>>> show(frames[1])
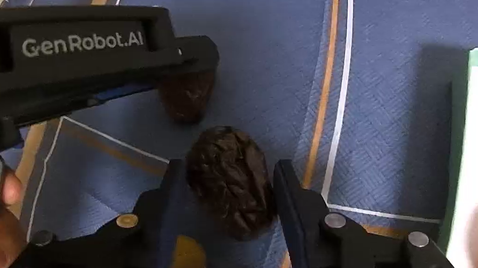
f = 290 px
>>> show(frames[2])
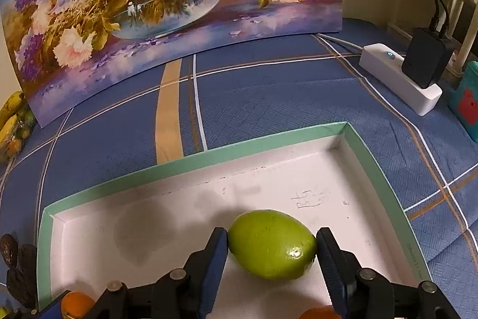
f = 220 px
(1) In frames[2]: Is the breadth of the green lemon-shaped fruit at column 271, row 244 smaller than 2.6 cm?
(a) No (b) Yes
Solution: a
